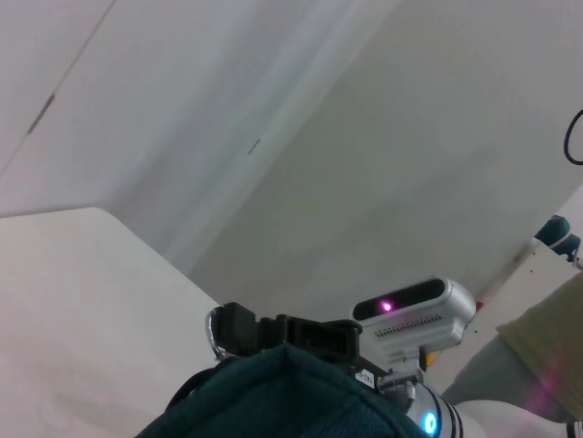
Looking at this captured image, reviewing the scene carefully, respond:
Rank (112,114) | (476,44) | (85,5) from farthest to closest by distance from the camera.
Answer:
(476,44), (112,114), (85,5)

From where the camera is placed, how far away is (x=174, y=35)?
623mm

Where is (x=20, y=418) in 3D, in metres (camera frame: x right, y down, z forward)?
(-0.188, 0.138, 0.409)

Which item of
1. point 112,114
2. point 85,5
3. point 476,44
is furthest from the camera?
point 476,44

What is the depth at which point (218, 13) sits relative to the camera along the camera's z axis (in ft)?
2.203

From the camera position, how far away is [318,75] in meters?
1.308

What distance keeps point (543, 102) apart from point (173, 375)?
130.1 centimetres

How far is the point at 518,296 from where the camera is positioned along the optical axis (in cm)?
161.4

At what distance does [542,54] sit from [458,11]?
0.240 meters

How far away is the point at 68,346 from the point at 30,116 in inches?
7.92

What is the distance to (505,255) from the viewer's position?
160.6 centimetres

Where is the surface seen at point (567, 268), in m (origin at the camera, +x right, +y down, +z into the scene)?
(0.741, 0.134, 1.597)

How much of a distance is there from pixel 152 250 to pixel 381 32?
0.988m

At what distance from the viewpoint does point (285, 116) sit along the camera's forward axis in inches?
51.92

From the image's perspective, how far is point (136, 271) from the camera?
70.7 cm

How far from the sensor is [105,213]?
0.776m

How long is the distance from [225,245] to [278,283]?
0.599 ft

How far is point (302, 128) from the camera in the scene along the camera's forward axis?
1.566 meters

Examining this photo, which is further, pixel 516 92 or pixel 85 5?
pixel 516 92

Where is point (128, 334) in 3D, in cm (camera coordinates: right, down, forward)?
(-16.2, 11.5, 58.7)

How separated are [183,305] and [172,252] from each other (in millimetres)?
592

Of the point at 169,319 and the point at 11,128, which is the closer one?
the point at 11,128

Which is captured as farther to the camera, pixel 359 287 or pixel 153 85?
pixel 359 287
